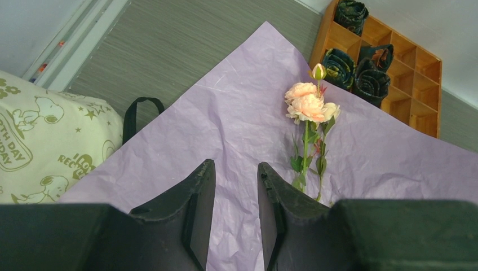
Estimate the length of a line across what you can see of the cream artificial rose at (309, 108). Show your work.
Physical span ≈ 6.5 cm
Endpoints: (287, 110), (322, 107)
Apparent span = √((322 − 287)² + (110 − 107)²) = 35 px
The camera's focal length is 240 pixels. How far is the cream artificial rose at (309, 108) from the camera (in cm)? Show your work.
Depth = focal length × physical span / apparent span = 240 × 6.5 / 35 = 44.6 cm
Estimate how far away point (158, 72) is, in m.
0.45
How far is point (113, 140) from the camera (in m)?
0.34
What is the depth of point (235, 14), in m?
0.54
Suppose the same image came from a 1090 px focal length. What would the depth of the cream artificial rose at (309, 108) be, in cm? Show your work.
Depth = focal length × physical span / apparent span = 1090 × 6.5 / 35 = 202.4 cm
